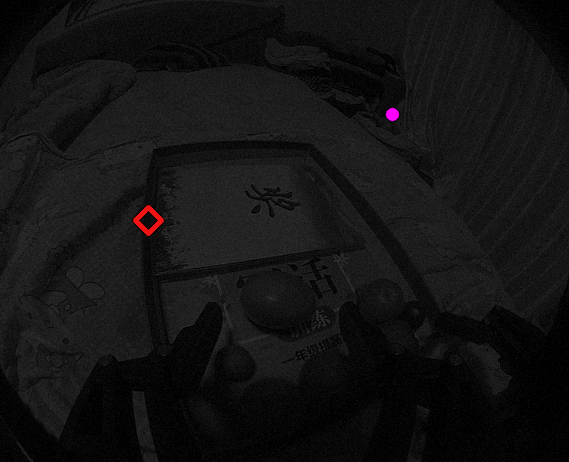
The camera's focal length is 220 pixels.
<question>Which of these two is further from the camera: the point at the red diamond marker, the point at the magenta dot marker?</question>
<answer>The point at the magenta dot marker.</answer>
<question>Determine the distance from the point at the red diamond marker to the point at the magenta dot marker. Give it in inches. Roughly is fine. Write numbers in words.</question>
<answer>Seventy-one inches.</answer>
